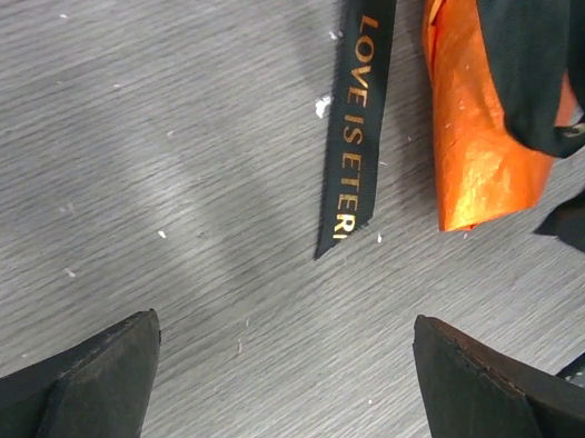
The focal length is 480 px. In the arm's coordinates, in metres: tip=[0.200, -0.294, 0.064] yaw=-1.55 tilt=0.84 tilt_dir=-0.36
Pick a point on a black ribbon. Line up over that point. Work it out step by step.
Black ribbon: at (360, 82)
Spot straight below the gripper: (236, 300)
Offset right in the picture ≈ 0.052 m
Offset up in the picture ≈ 0.090 m
Picture right, in the arm's axes = (cos(yaw), sin(yaw)) = (cos(-1.55), sin(-1.55)) = (0.021, -1.000)
Picture up, in the arm's axes = (-sin(yaw), cos(yaw)) = (1.000, 0.021)
Move = offset right × picture right + offset up × picture up = 0.052 × (0.021, -1.000) + 0.090 × (1.000, 0.021) = (0.091, -0.050) m
Goal = tip + move = (0.200, -0.294) + (0.091, -0.050) = (0.291, -0.344) m
Length of the move = √(0.091² + (-0.050)²) = 0.104 m
Lined up before the move (within 0.02 m)? 0.104 ≥ 0.02, so no
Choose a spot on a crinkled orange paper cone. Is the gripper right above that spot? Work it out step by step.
Crinkled orange paper cone: at (492, 172)
Spot straight below the gripper: (236, 300)
Offset right in the picture ≈ 0.089 m
Offset up in the picture ≈ 0.051 m
Picture right, in the arm's axes = (cos(yaw), sin(yaw)) = (cos(-1.55), sin(-1.55)) = (0.021, -1.000)
Picture up, in the arm's axes = (-sin(yaw), cos(yaw)) = (1.000, 0.021)
Move = offset right × picture right + offset up × picture up = 0.089 × (0.021, -1.000) + 0.051 × (1.000, 0.021) = (0.053, -0.088) m
Goal = tip + move = (0.200, -0.294) + (0.053, -0.088) = (0.253, -0.382) m
Length of the move = √(0.053² + (-0.088)²) = 0.103 m
Lined up (within 0.02 m)? 0.103 ≥ 0.02, so no
